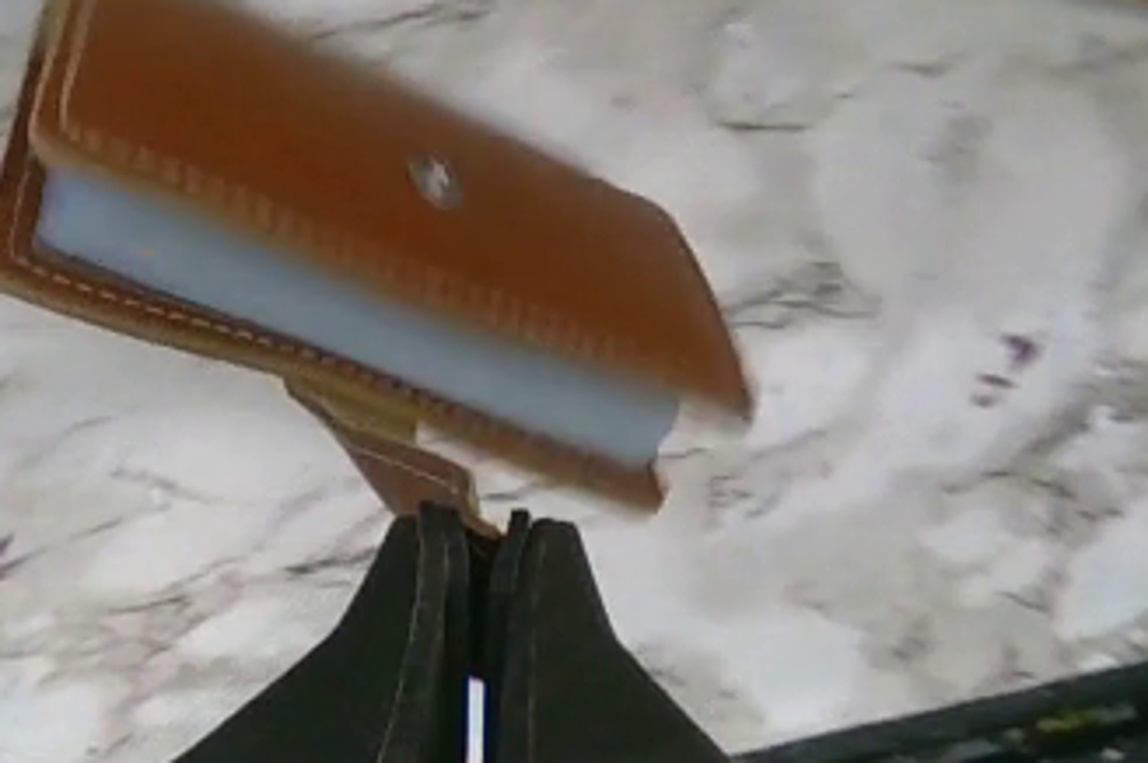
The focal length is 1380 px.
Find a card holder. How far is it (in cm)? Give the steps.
Location: (355, 239)
Endpoints: (20, 112), (669, 427)
Size in the image = √((669 − 20)² + (427 − 112)²) = 721 px
Physical size ≈ 9.2 cm
Depth = focal length × physical size / size in the image = 1380 × 9.2 / 721 = 17.6 cm
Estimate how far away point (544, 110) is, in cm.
24.9
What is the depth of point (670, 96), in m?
0.257
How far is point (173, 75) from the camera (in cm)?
17.0
